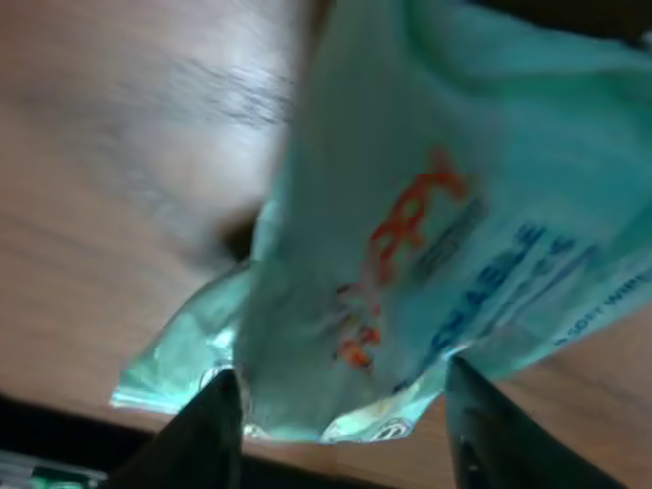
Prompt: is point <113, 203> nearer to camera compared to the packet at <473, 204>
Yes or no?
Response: No

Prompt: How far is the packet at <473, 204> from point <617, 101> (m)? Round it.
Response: 0.03 m

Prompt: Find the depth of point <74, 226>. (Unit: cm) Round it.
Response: 12 cm

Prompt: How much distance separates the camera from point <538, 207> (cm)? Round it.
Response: 8 cm

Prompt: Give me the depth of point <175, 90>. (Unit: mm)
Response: 86 mm

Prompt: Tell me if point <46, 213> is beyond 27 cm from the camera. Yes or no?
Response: No

